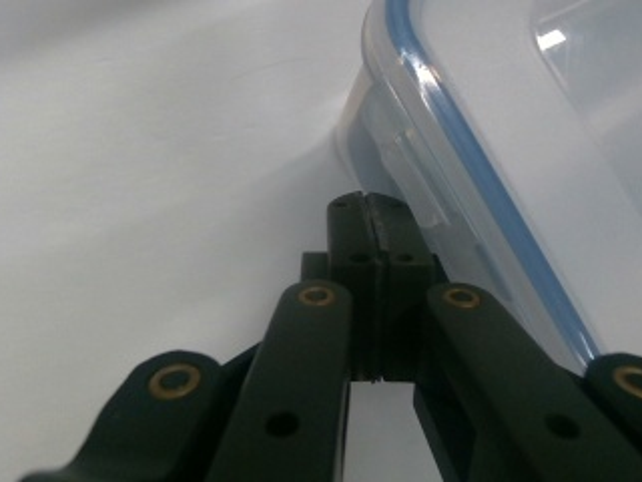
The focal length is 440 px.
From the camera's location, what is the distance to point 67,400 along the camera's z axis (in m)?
0.12

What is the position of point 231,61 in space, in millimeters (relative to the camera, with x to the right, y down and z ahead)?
(-29, -58, 141)

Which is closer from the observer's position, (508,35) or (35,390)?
(35,390)

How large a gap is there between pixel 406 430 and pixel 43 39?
16.0 cm

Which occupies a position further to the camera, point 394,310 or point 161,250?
point 161,250

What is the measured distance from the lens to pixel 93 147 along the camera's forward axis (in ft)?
0.43

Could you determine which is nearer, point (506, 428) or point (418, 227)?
point (506, 428)

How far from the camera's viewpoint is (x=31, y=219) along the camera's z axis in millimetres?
124

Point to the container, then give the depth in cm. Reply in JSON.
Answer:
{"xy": [554, 151], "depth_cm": 15.5}

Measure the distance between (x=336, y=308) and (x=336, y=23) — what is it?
11.3 centimetres

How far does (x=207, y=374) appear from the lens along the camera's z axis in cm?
6.2

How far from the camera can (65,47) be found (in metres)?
0.13

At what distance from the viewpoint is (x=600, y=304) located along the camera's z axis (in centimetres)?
14.9

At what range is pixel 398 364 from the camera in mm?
88

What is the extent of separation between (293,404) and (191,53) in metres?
0.12

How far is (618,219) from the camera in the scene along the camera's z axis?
0.16 metres

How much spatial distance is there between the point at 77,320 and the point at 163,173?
4.8 cm

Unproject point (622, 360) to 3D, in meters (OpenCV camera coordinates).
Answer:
(0.045, 0.018, 0.063)
